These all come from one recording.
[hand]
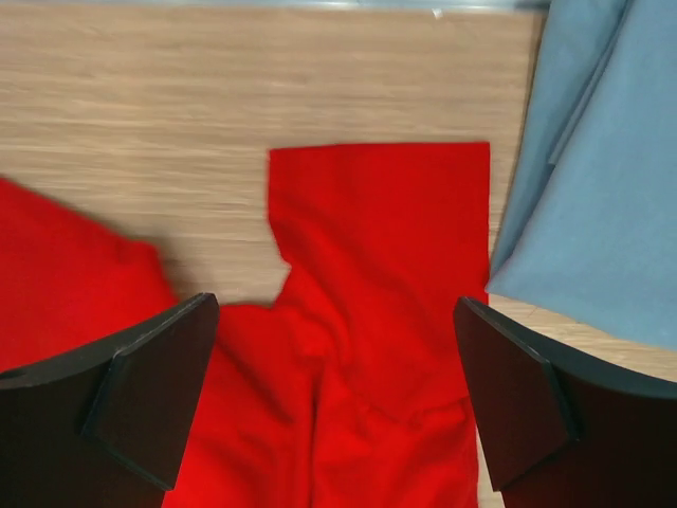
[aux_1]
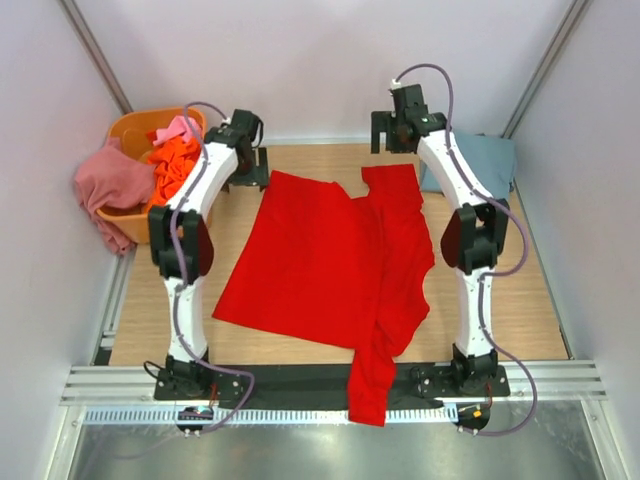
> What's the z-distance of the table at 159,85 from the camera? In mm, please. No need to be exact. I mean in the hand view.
293 mm
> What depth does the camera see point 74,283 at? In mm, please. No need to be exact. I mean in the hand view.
310 mm
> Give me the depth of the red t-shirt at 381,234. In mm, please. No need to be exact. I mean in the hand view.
298 mm
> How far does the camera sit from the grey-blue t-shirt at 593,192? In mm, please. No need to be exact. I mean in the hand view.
260 mm
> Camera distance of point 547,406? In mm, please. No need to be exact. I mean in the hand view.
82 mm
